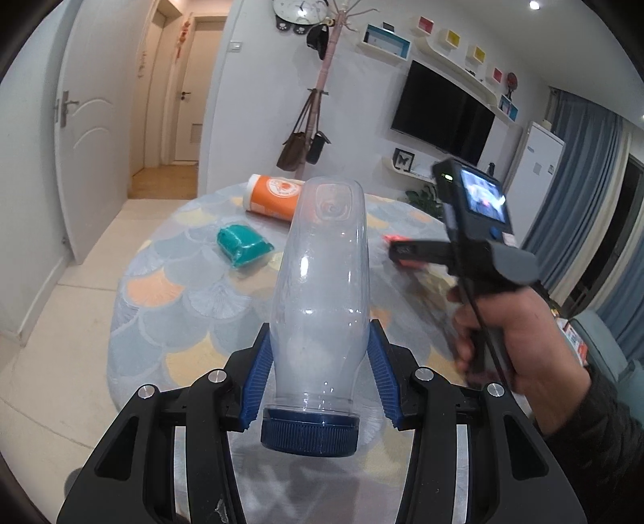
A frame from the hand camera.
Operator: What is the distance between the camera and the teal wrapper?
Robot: 231mm
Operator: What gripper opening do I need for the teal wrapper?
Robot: 39mm
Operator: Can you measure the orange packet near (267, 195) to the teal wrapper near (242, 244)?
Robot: 97mm
